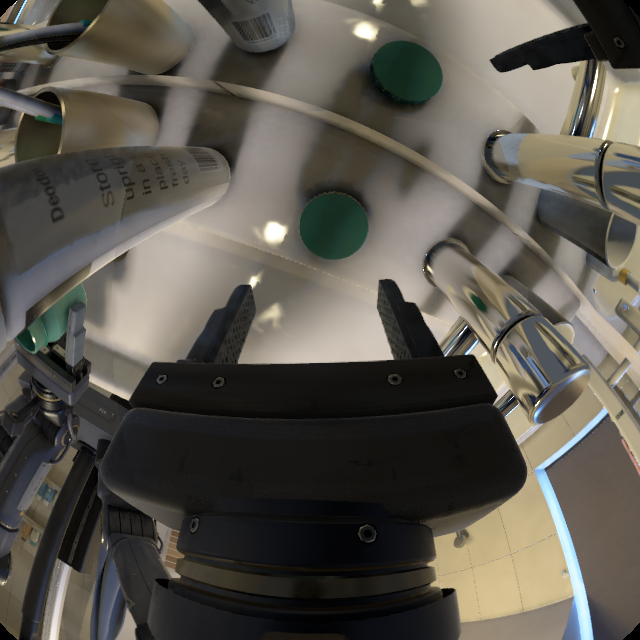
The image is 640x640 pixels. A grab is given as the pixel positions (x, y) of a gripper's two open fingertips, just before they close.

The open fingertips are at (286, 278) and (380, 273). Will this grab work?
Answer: No

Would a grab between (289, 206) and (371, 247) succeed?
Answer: Yes

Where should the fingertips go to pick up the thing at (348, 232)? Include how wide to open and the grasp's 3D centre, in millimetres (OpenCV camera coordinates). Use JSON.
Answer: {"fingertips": [[288, 233], [377, 216]], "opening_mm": 79, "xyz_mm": [11, -82, 217]}

